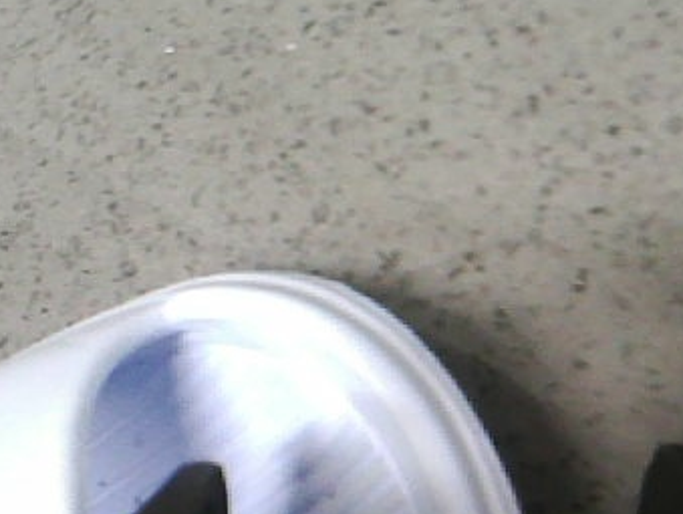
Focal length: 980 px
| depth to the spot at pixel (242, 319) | 0.14 m |
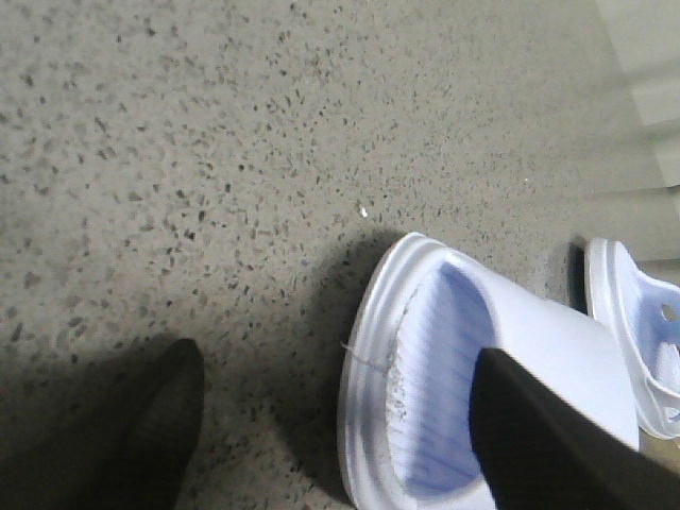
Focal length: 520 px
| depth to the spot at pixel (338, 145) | 0.18 m |
